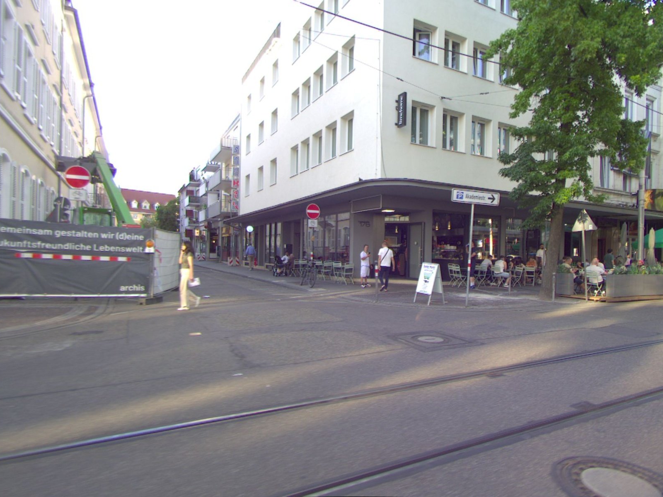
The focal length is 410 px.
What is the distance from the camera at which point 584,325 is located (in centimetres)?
821

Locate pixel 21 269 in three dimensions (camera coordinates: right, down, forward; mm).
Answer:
(-7428, 486, 10314)

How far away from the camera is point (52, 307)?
9.52 m

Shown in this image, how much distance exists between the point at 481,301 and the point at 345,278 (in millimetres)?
7231

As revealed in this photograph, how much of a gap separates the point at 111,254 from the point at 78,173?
246cm

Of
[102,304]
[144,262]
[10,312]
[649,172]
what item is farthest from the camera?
[649,172]

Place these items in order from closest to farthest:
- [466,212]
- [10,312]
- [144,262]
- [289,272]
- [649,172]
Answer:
[10,312], [144,262], [466,212], [289,272], [649,172]

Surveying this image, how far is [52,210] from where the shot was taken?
1743 centimetres

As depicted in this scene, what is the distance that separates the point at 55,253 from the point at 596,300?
15.7m

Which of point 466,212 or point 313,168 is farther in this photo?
point 313,168

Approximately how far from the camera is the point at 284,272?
73.7ft

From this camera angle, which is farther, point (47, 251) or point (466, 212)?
point (466, 212)

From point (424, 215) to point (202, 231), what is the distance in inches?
1688

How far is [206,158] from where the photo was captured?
48.0m

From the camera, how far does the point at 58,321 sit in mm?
8195

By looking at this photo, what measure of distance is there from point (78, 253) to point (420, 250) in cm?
1168

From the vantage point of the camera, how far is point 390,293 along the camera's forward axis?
13128 mm

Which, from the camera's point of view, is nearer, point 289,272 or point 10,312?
point 10,312

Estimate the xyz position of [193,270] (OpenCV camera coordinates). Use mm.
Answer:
(-3469, 540, 10529)

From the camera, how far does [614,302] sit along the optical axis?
12352mm

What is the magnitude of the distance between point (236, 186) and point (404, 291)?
88.4 ft

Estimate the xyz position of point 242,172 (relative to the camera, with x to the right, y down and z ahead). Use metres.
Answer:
(-7.27, -5.98, 34.21)

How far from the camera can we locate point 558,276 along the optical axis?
14.3 meters
